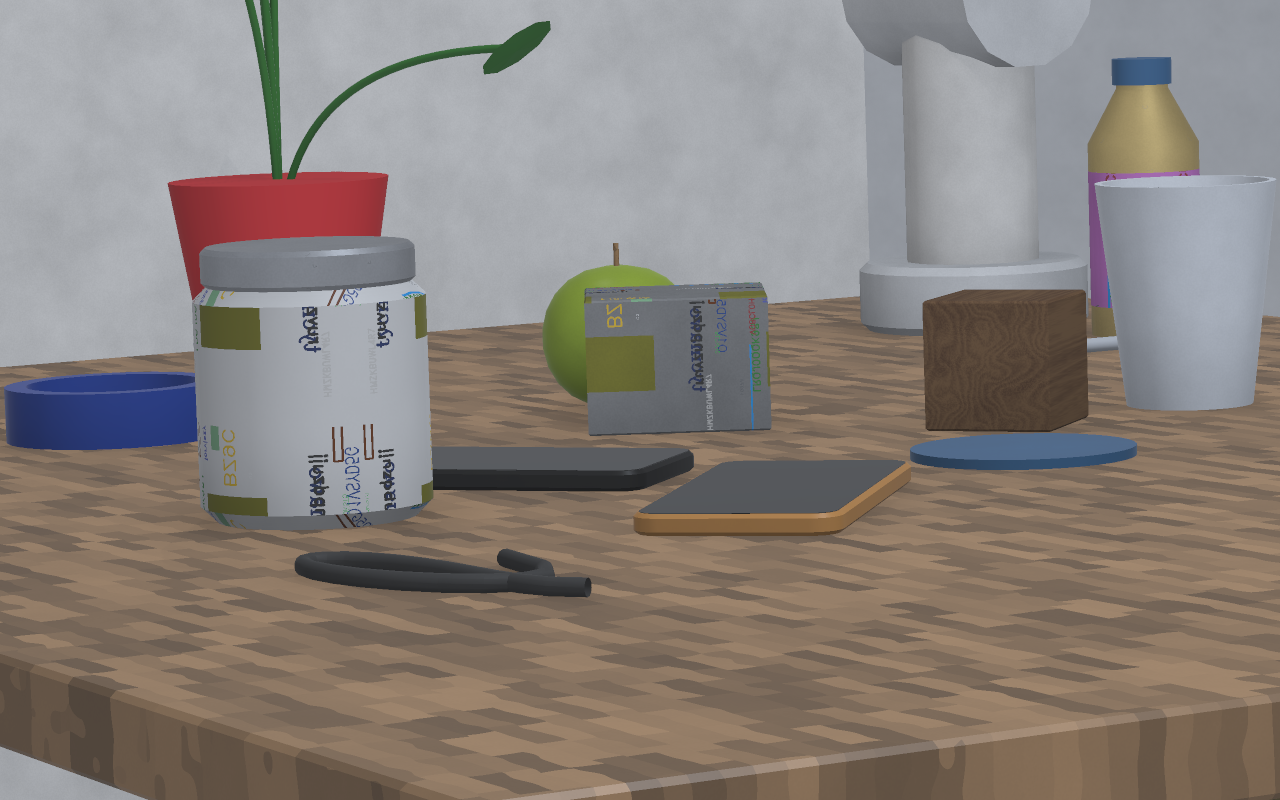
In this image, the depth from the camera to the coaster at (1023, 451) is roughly 1.92 meters.
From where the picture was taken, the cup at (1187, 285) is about 2.08 meters away.
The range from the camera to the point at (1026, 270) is 2.46 meters.
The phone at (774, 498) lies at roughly 1.77 meters from the camera.
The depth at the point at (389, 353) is 1.79 meters.
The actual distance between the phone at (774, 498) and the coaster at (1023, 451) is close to 0.19 meters.
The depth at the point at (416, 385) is 1.80 meters.
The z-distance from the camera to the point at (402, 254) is 1.80 meters.
